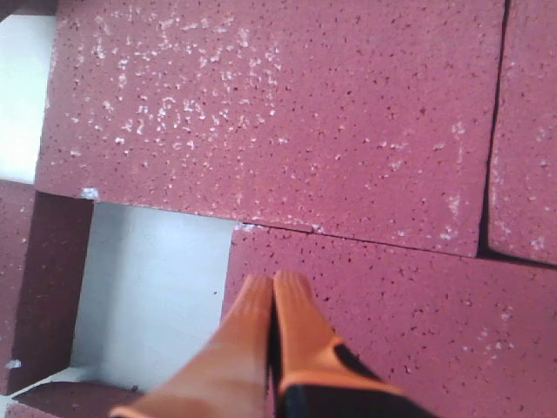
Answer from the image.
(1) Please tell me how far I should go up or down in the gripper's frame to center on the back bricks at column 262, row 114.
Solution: You'd move 3 cm up.
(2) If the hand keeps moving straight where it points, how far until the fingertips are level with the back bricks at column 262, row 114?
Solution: It's 11 cm.
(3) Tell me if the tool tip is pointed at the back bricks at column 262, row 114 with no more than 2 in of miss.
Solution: Yes
